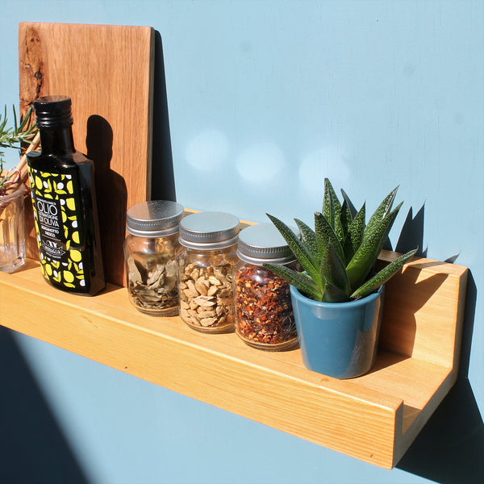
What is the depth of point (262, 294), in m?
0.563
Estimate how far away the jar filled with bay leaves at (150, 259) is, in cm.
64.2
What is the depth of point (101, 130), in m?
0.697
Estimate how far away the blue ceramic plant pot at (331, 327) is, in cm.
52.2
